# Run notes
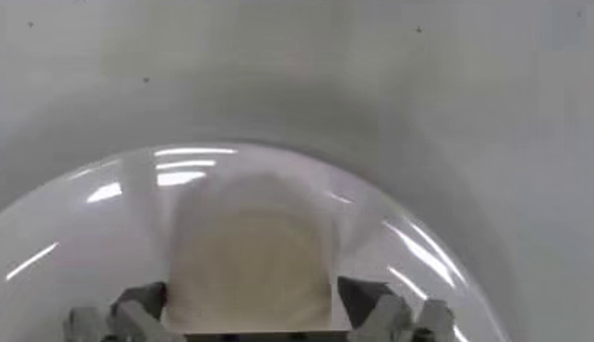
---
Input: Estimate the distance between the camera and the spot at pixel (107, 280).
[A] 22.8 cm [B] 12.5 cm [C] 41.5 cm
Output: [A]
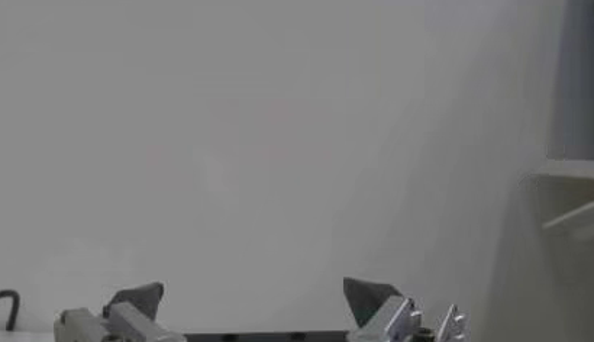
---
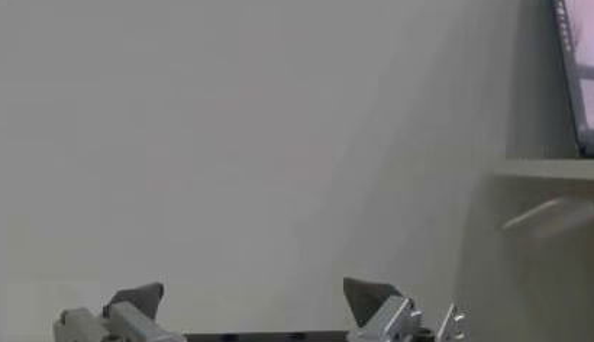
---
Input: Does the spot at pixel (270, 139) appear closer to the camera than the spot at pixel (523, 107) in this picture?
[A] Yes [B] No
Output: [A]
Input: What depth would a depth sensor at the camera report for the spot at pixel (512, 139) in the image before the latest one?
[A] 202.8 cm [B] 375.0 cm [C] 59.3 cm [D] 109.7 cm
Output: [C]
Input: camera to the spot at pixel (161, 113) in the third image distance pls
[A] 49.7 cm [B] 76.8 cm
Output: [A]
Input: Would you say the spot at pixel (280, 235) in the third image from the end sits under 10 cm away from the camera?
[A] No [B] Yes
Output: [A]
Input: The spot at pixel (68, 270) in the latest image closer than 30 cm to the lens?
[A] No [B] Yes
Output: [A]
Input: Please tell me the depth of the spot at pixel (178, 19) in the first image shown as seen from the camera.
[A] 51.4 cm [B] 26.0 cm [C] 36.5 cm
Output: [B]
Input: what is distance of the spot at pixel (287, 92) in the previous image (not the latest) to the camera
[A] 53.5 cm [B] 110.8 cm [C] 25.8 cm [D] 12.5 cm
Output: [A]
